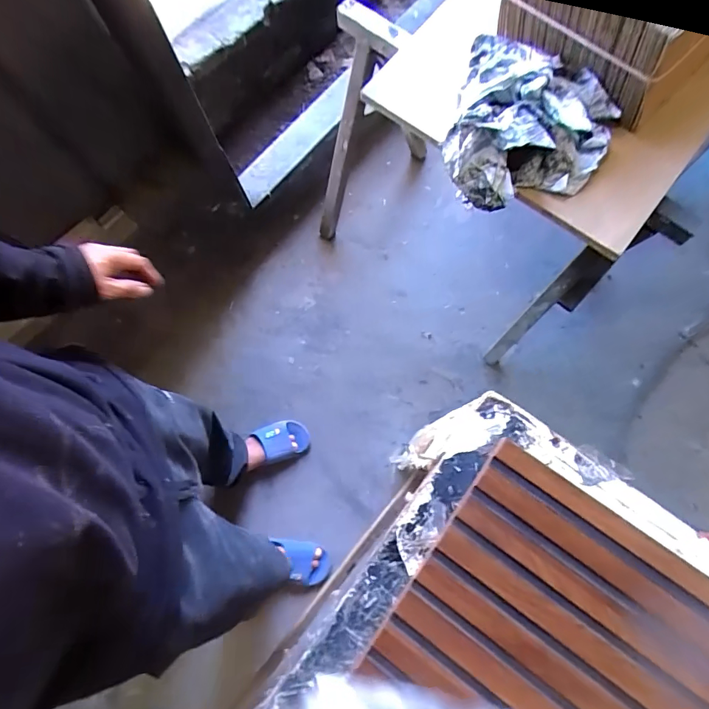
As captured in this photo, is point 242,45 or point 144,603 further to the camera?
point 242,45

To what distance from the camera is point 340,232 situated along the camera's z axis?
56.98 inches

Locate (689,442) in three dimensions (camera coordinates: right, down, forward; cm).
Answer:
(94.1, 24.8, 122.7)

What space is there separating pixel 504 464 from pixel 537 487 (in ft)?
0.11

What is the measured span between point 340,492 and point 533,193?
2.872 feet

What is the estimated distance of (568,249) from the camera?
1290 millimetres

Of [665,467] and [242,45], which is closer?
[665,467]

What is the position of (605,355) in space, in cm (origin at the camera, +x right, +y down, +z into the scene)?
(75.3, 0.3, 131.1)

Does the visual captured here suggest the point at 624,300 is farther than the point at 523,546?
Yes

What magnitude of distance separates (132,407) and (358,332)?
0.86 meters

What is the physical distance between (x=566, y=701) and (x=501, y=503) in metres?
0.15

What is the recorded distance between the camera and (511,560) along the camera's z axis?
381mm

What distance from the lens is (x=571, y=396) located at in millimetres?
1266

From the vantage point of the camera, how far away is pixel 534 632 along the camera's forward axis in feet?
1.20

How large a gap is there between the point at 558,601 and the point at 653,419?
1104 mm

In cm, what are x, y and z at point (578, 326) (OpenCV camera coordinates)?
(68.6, -8.5, 134.0)

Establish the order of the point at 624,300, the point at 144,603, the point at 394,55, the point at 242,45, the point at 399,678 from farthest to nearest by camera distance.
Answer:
the point at 242,45 > the point at 624,300 > the point at 394,55 > the point at 144,603 > the point at 399,678

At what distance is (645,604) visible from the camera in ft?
1.20

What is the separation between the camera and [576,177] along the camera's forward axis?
0.77m

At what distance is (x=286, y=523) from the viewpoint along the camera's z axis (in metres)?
1.18

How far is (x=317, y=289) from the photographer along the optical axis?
1.33 m

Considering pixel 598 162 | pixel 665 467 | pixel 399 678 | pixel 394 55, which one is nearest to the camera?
pixel 399 678

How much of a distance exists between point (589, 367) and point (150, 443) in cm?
123.3
